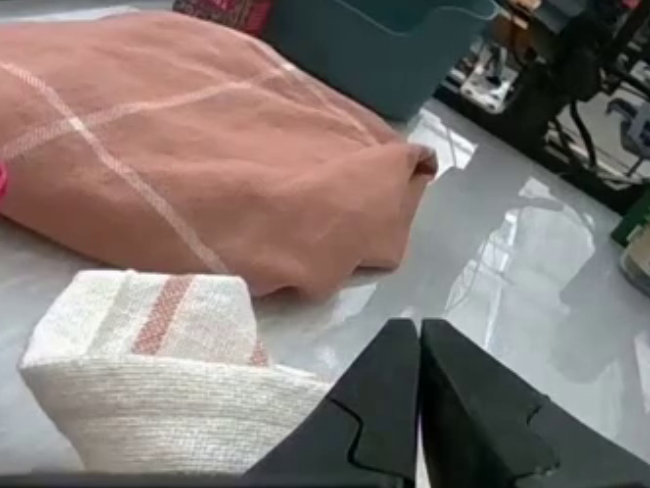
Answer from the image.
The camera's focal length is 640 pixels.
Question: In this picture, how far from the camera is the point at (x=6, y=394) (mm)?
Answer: 210 mm.

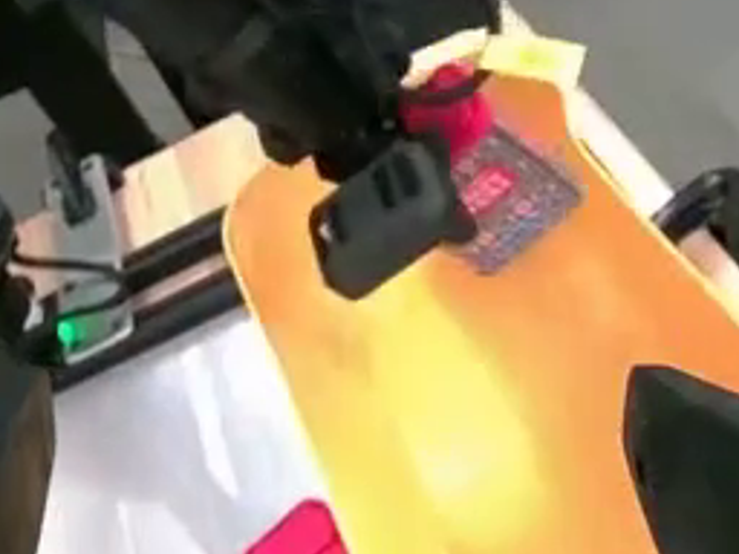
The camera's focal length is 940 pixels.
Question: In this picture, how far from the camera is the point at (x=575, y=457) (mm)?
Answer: 472 mm.

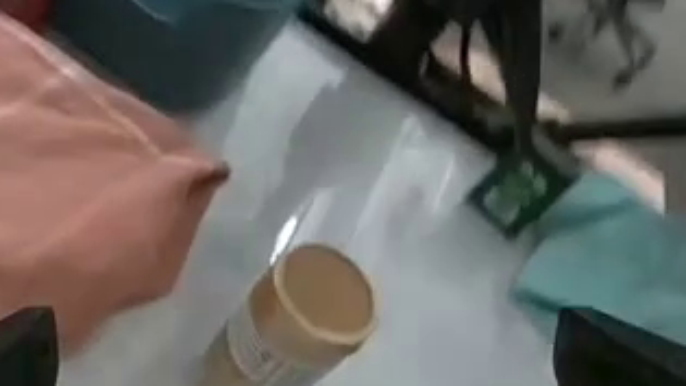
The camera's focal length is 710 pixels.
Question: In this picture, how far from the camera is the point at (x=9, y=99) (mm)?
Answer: 397 mm.

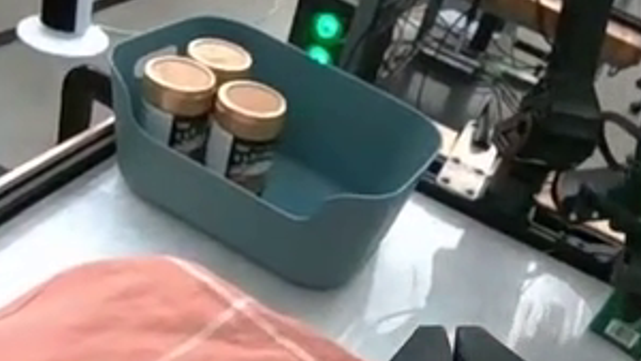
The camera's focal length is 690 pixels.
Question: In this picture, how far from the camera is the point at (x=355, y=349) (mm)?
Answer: 567 mm.

